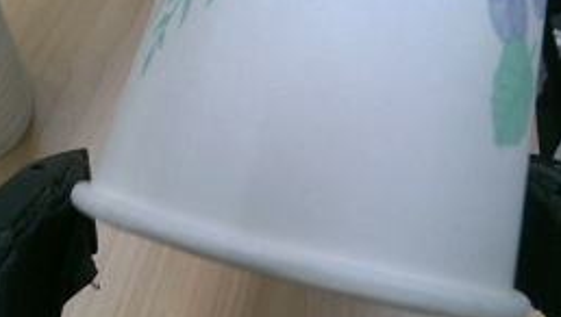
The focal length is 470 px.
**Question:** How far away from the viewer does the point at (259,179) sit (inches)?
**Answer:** 2.4 in

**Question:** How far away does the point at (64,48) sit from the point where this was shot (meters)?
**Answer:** 0.240 m

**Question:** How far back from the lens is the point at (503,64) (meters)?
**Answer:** 0.065 m

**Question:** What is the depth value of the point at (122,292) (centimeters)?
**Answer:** 18.7 cm

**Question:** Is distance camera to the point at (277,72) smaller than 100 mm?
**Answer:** yes

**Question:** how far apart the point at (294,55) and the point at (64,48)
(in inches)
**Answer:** 8.5 in

